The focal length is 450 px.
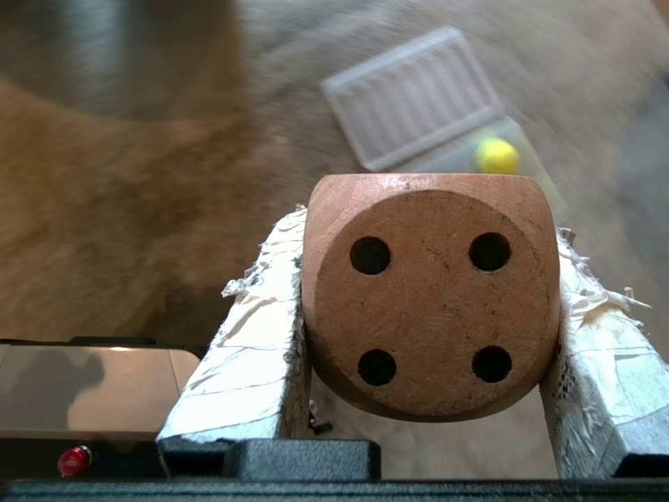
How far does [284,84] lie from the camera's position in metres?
0.82

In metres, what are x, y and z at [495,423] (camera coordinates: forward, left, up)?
(0.684, -0.255, -0.274)

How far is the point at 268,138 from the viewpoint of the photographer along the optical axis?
0.80m

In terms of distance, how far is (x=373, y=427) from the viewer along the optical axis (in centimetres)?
70.1

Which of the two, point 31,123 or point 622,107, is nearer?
point 622,107

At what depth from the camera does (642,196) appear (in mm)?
723

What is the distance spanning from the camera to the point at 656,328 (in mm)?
685

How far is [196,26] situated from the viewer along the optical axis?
85.9cm

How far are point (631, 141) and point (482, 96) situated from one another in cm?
27.7

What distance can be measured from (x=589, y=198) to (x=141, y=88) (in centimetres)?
81.8

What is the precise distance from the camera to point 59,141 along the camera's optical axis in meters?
0.84

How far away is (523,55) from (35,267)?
930 millimetres

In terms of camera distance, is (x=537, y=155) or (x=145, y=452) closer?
(x=145, y=452)

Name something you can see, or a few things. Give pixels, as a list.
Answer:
- beige die [429, 297]

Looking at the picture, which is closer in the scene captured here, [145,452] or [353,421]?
[145,452]

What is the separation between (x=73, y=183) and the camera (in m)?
0.83

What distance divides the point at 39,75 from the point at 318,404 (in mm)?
776

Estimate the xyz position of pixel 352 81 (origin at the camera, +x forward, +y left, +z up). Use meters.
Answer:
(0.803, -0.033, 0.302)
